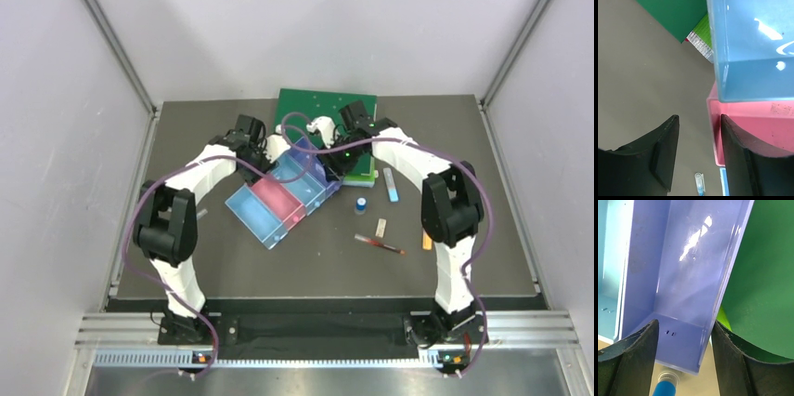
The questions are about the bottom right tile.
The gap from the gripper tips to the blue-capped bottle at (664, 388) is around 0.108 meters.
